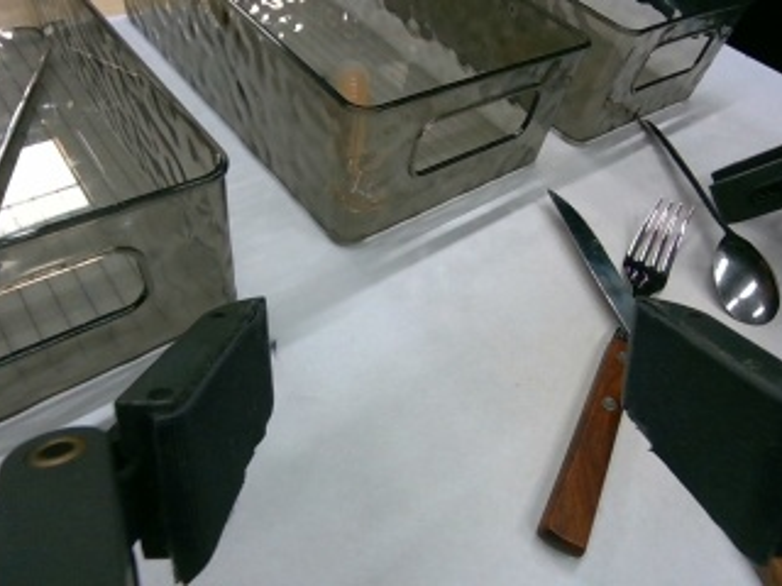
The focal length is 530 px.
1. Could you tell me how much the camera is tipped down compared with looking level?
Around 50 deg
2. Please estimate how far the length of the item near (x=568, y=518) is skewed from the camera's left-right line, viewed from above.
Around 60 deg
